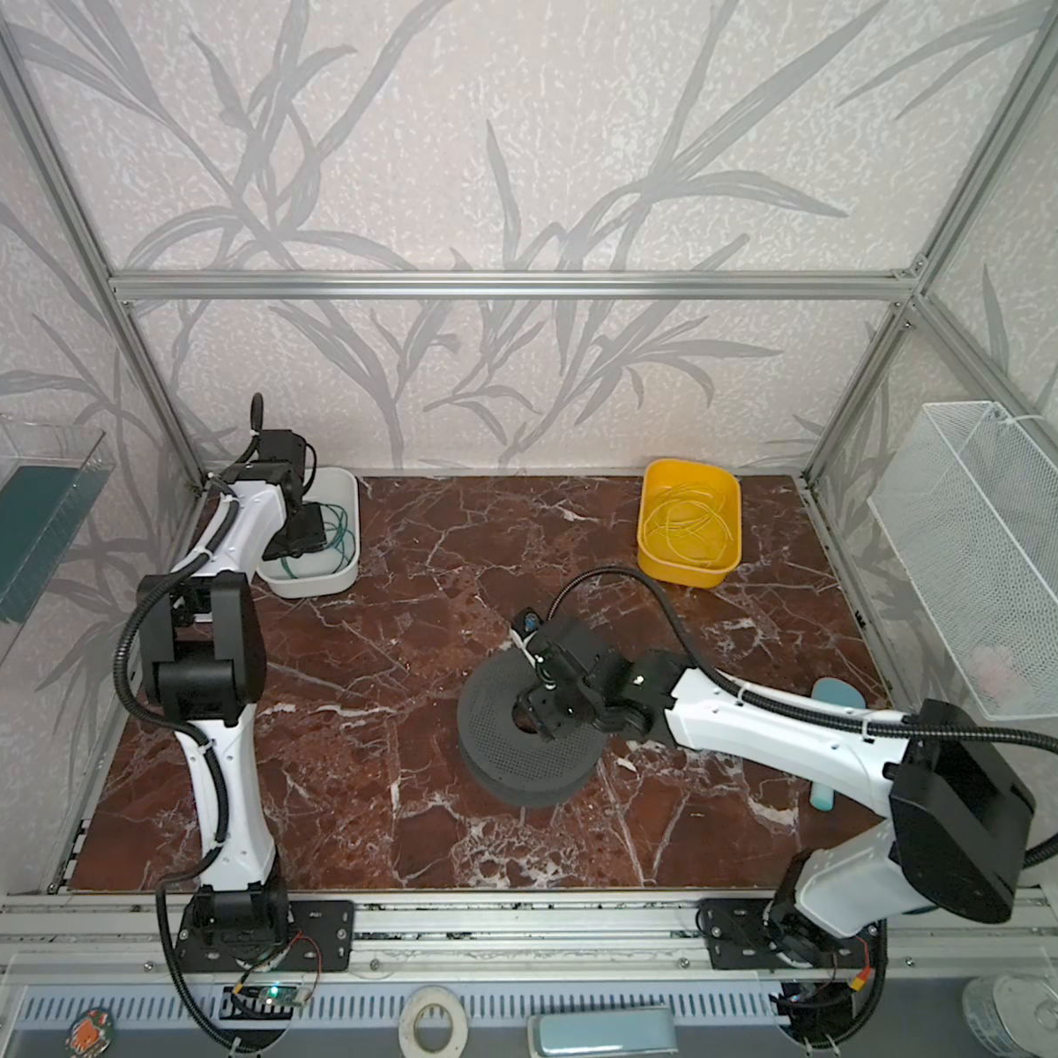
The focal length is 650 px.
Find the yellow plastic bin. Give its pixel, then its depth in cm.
(689, 528), 113.4 cm
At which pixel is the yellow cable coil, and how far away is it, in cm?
(693, 523), 113.5 cm
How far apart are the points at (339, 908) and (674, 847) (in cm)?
41.9
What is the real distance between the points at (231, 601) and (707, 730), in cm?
42.9
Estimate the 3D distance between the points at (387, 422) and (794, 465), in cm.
79.6
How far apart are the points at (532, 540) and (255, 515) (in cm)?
56.3
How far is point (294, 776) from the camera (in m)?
0.877
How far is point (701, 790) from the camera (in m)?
0.866
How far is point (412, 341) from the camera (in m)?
1.064
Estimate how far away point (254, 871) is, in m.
0.643
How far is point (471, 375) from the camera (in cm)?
112.1
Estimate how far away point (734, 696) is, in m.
0.544
